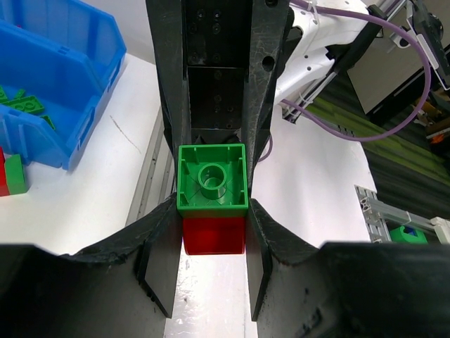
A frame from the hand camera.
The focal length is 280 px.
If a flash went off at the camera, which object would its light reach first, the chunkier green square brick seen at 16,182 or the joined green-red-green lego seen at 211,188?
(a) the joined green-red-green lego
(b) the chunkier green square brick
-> (a) the joined green-red-green lego
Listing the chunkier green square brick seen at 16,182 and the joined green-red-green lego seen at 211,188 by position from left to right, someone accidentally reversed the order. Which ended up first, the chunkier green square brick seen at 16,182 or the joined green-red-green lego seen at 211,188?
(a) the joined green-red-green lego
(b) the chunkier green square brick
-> (a) the joined green-red-green lego
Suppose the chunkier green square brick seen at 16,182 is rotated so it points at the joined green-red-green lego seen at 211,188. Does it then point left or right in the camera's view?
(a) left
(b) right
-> (b) right
